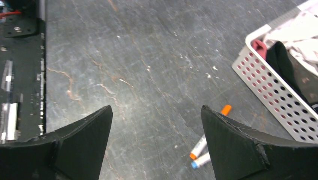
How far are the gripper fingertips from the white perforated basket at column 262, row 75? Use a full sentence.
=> The distance from the fingertips to the white perforated basket at column 262, row 75 is 23.1 centimeters.
